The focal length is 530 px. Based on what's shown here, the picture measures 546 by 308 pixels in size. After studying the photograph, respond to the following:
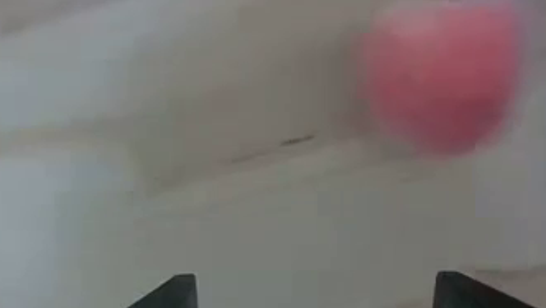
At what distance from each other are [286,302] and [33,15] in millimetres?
92

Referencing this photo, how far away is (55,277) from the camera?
0.14m

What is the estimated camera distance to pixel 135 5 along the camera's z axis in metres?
0.12

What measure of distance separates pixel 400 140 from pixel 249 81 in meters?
0.04

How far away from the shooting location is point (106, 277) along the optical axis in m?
0.14

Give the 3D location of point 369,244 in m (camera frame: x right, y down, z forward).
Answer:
(0.024, 0.023, 0.134)

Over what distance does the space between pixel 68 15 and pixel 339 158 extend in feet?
0.23

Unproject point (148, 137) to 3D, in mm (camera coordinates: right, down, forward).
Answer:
(-30, -4, 129)

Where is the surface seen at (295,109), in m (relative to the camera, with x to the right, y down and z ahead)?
(0.005, -0.010, 0.128)

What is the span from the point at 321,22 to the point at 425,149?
3.9cm

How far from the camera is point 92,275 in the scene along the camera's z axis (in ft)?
0.45

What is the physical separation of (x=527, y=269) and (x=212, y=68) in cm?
9.3

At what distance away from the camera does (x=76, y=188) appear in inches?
5.19

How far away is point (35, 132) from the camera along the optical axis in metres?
0.13

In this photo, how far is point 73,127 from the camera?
129 millimetres

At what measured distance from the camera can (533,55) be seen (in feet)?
0.41

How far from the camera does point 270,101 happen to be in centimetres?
12.7
